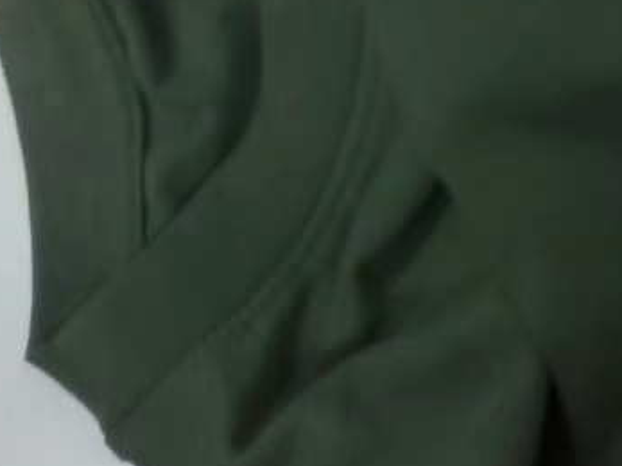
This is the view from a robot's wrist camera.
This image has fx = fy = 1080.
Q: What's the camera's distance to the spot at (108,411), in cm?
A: 22.5 centimeters.
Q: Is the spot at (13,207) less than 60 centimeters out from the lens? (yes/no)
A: Yes.
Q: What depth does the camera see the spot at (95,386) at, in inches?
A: 8.9 inches.
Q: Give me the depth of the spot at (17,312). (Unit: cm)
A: 23.5 centimeters.
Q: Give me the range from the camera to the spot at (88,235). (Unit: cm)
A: 23.0 centimeters.
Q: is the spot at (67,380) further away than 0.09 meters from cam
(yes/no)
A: Yes.
